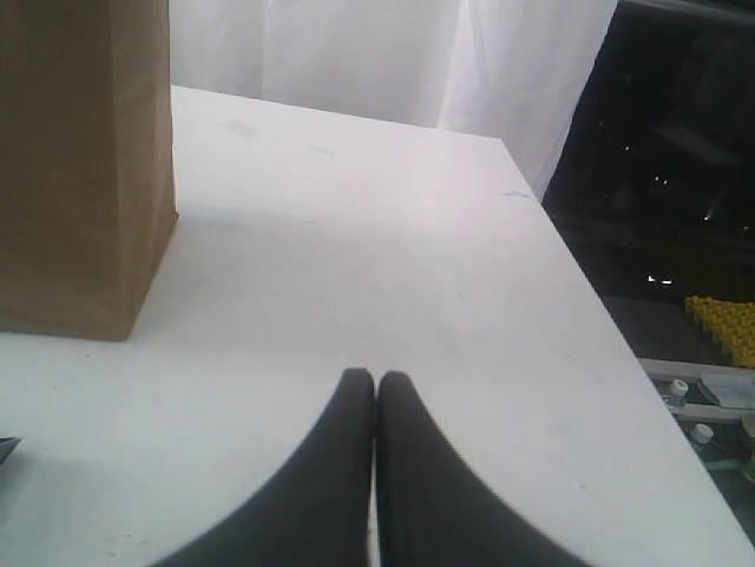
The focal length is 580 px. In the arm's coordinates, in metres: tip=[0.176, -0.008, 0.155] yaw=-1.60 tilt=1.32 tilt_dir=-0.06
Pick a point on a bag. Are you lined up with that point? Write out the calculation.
Bag: at (87, 200)
Going straight down, the gripper lands: below the image
Gap right in the image ~ -0.141 m
Gap up in the image ~ 0.193 m
Image right, in the arm's axes = (cos(yaw), sin(yaw)) = (cos(-1.60), sin(-1.60)) = (-0.029, -1.000)
Image up, in the arm's axes = (-sin(yaw), cos(yaw)) = (1.000, -0.029)
Move = gap right * image right + gap up * image up = -0.141 * (-0.029, -1.000) + 0.193 * (1.000, -0.029) = (0.197, 0.135) m
New position = tip + move = (0.176, -0.008) + (0.197, 0.135) = (0.373, 0.127) m
Distance to move = sqrt(0.197**2 + 0.135**2) = 0.239 m
Lined up (within 0.02 m)? 0.239 >= 0.02, so no
